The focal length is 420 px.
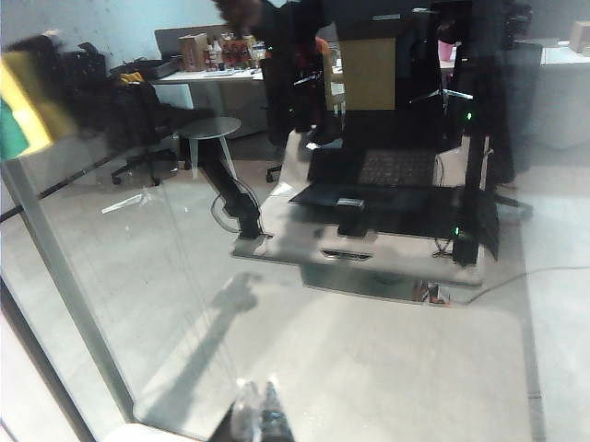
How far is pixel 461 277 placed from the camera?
104.9 centimetres

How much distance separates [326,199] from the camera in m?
1.379

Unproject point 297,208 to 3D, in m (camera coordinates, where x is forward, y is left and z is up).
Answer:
(1.421, 0.010, 0.037)

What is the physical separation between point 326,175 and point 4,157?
111.2 cm

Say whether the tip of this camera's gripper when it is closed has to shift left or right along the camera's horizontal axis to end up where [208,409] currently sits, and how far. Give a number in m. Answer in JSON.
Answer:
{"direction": "left", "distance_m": 0.168}

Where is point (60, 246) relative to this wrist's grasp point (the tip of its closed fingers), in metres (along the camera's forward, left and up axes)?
(0.610, 0.393, -0.008)

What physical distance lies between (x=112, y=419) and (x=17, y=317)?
28.4 cm

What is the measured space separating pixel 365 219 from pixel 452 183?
0.348 meters

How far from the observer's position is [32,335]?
2.385 ft

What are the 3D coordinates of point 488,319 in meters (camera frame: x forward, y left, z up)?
(0.954, -0.426, -0.228)

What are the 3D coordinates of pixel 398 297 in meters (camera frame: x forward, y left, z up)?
(1.041, -0.244, -0.195)

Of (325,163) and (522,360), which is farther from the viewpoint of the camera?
(325,163)

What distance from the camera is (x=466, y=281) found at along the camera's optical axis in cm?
104.1

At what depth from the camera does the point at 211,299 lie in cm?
111.0

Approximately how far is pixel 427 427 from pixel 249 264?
66.0 cm

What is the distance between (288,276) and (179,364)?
0.368 meters

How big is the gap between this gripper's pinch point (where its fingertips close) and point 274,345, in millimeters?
884

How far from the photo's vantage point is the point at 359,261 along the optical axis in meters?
1.142

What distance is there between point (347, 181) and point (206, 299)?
0.659 metres

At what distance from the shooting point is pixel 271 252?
4.010 feet

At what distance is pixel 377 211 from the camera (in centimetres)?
124.1

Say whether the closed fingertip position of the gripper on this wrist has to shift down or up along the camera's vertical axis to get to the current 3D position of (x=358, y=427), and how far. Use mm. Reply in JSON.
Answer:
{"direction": "down", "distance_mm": 334}

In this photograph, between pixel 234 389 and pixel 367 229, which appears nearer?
pixel 234 389

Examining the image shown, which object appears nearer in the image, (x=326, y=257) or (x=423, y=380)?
(x=423, y=380)

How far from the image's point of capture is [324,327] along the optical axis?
3.203ft
